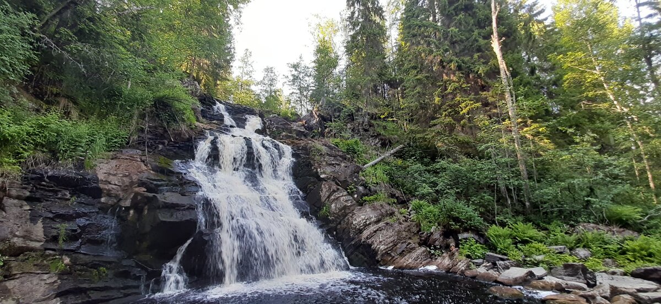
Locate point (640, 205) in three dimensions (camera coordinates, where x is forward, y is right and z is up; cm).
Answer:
(1059, 1228, -214)

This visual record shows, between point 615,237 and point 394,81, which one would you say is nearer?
point 615,237

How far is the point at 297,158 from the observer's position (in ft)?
48.0

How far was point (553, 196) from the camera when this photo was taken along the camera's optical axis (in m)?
10.6

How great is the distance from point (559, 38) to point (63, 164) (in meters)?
25.6

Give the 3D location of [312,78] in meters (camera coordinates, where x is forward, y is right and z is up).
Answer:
(25.22, -1.69, 6.90)

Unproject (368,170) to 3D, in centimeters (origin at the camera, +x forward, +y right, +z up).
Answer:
(1452, 208, -102)

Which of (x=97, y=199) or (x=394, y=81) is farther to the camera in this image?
(x=394, y=81)

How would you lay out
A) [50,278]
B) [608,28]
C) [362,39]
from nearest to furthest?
[50,278]
[608,28]
[362,39]

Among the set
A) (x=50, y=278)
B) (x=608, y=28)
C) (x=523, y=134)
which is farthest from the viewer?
(x=608, y=28)

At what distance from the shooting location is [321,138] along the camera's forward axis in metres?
19.9

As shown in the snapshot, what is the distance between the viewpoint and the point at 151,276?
279 inches

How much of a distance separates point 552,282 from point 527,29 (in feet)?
55.4

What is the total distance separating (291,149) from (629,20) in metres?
22.3

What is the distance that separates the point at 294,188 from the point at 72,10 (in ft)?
32.2

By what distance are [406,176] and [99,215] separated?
41.0ft

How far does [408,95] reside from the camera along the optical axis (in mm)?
17625

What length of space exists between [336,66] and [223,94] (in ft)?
45.5

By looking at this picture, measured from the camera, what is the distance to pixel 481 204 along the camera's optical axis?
1182cm

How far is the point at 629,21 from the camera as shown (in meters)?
16.6

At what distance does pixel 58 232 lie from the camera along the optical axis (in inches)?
254

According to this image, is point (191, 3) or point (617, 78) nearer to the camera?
point (617, 78)

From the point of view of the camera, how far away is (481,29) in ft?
55.2
